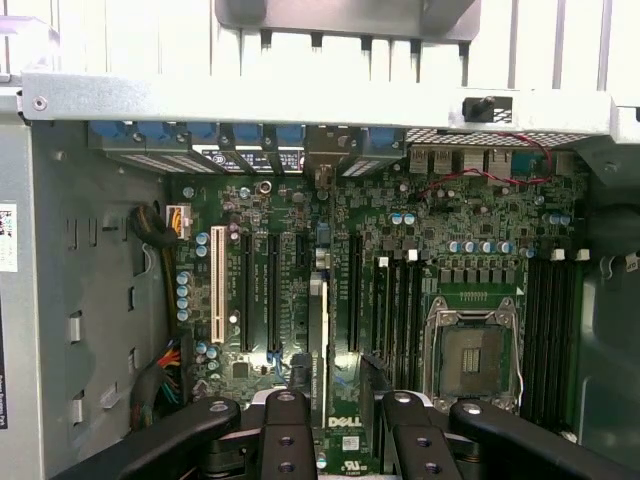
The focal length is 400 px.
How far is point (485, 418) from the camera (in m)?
0.10
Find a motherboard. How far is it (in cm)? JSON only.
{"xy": [398, 264], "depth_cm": 29.5}
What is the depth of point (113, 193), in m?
0.21
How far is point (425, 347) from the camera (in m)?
0.31
